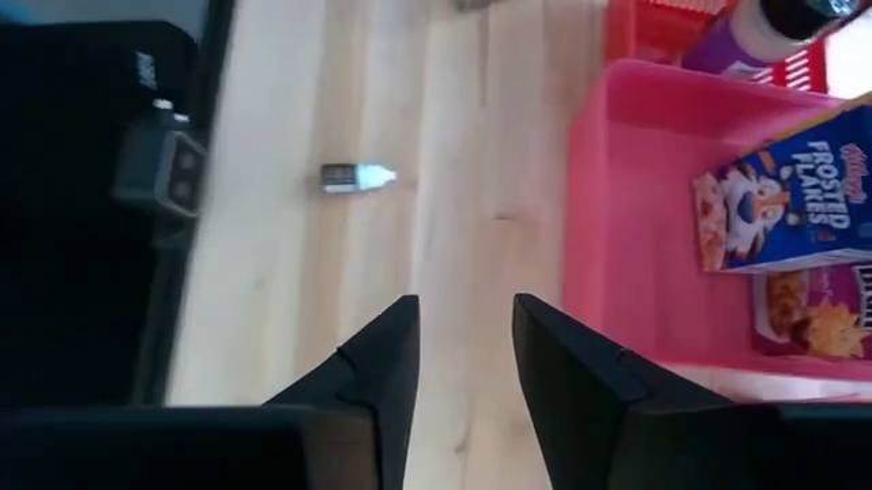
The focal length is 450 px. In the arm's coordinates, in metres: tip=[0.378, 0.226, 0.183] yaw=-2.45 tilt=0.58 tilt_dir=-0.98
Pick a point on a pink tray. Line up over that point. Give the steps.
Pink tray: pixel (671, 120)
Going straight down, the gripper lands at: (431, 332)
Offset right in the image ≈ 0.178 m
Offset up in the image ≈ 0.157 m
Image right, in the arm's axes = (cos(yaw), sin(yaw)) = (cos(-2.45), sin(-2.45)) = (-0.770, -0.638)
Image up, in the arm's axes = (-sin(yaw), cos(yaw)) = (0.638, -0.770)
Move = offset right × image right + offset up × image up = 0.178 × (-0.770, -0.638) + 0.157 × (0.638, -0.770) = (-0.037, -0.234) m
New position = tip + move = (0.378, 0.226) + (-0.037, -0.234) = (0.341, -0.008) m
Length of the move = √((-0.037)² + (-0.234)²) = 0.237 m
Lined up before moving (within 0.02 m)? 0.237 ≥ 0.02, so no
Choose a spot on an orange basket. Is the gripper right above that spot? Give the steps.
Orange basket: pixel (656, 27)
Going straight down, the gripper lands at: (431, 332)
Offset right in the image ≈ 0.183 m
Offset up in the image ≈ 0.247 m
Image right, in the arm's axes = (cos(yaw), sin(yaw)) = (cos(-2.45), sin(-2.45)) = (-0.770, -0.638)
Image up, in the arm's axes = (-sin(yaw), cos(yaw)) = (0.638, -0.770)
Move = offset right × image right + offset up × image up = 0.183 × (-0.770, -0.638) + 0.247 × (0.638, -0.770) = (0.017, -0.307) m
New position = tip + move = (0.378, 0.226) + (0.017, -0.307) = (0.395, -0.081) m
Length of the move = √(0.017² + (-0.307)²) = 0.307 m
Lined up (within 0.02 m)? 0.307 ≥ 0.02, so no
